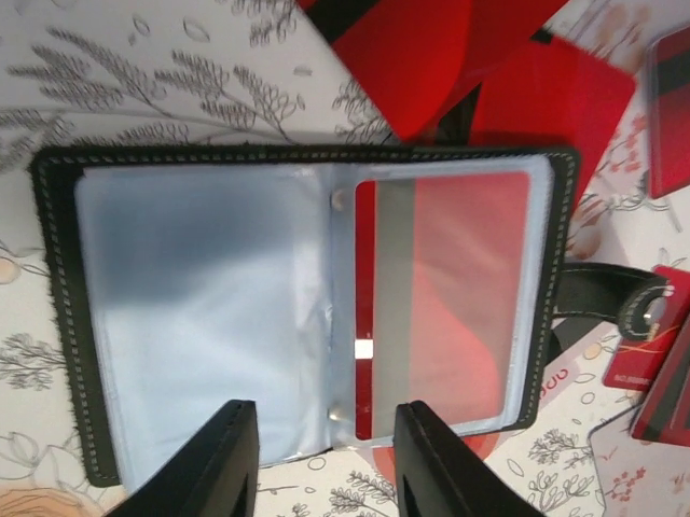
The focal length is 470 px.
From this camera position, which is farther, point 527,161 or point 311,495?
point 311,495

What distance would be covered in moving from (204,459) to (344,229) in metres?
0.079

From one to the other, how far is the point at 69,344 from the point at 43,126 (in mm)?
57

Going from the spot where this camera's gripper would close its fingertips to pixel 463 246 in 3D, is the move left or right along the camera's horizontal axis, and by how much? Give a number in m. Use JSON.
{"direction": "right", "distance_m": 0.038}

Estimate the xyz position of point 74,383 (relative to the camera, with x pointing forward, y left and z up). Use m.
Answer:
(0.127, 0.076, -0.035)

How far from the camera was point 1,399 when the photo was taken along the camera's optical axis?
0.129m

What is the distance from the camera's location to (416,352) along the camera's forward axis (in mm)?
148

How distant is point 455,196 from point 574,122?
2.04 inches

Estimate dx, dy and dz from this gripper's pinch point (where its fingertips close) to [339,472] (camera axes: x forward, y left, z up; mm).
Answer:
(77, -1, -45)

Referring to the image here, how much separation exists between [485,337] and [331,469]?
74 millimetres

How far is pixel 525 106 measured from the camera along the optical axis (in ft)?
0.479

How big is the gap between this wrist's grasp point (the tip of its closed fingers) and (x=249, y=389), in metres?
0.049

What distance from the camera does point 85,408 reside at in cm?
13.0

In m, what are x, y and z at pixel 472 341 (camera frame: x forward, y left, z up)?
(0.153, -0.041, -0.027)

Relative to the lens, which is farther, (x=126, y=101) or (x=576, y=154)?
(x=576, y=154)

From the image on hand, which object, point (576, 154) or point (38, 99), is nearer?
point (38, 99)

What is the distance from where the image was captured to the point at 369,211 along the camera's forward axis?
0.130 m

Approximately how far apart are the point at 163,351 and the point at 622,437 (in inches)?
7.91

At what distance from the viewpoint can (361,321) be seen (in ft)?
0.462

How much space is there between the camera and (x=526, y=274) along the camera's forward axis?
15.2 cm

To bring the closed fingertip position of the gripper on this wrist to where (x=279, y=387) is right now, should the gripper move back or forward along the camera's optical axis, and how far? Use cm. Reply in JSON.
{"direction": "forward", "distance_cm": 4.6}

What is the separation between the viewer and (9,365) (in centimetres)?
12.7

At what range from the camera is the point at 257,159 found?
0.124 meters

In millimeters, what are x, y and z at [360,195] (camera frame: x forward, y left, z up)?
(128, -4, 17)

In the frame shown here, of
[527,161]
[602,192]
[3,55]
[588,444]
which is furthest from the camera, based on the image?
[588,444]

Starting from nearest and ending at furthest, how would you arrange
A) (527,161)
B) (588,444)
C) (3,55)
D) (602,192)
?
(3,55) → (527,161) → (602,192) → (588,444)

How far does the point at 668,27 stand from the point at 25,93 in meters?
0.190
